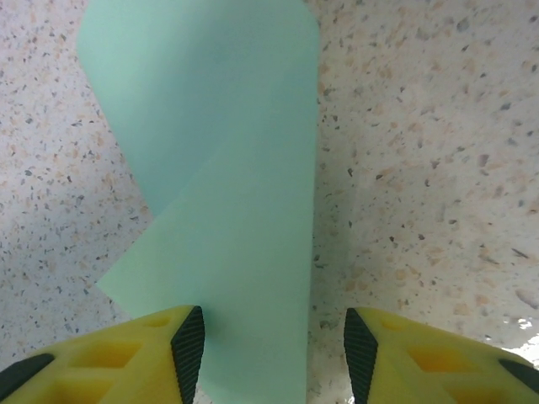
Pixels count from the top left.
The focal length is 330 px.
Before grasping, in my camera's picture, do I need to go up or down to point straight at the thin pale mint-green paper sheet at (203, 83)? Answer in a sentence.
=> In the camera picture, the jaws need to travel toward the thin pale mint-green paper sheet by going up.
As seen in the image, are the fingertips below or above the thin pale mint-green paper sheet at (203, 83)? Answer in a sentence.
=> In the image, the fingertips are below the thin pale mint-green paper sheet at (203, 83).
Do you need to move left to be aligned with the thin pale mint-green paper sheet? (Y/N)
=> Y.
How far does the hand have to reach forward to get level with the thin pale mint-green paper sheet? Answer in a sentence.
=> The fingertips would draw level with the thin pale mint-green paper sheet after a forward move of 6.5 cm.
